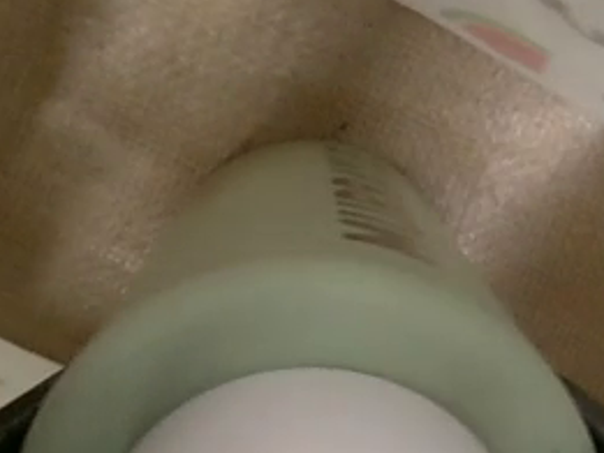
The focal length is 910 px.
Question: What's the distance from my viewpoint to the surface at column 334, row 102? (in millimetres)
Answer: Approx. 208 millimetres

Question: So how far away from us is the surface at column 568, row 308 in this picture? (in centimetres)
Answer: Approx. 21.8 centimetres

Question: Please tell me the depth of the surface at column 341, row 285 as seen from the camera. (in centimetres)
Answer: Approx. 9.6 centimetres

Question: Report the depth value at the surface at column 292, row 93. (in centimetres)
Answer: Approx. 20.7 centimetres

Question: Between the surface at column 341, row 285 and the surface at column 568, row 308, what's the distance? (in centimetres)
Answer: Approx. 13.8 centimetres

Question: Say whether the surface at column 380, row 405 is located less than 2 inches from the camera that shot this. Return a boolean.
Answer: False

